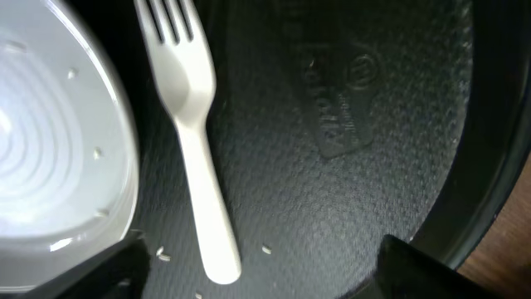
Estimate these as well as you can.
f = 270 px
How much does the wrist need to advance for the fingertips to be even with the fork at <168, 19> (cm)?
Close to 4.9 cm.
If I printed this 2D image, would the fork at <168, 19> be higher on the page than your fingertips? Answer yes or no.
Yes.
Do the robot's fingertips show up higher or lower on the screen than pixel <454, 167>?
In the frame, the robot's fingertips appear lower than pixel <454, 167>.
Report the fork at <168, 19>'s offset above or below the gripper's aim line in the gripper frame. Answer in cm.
Move the gripper 7.4 cm up.
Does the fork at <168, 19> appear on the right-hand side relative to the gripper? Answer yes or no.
No
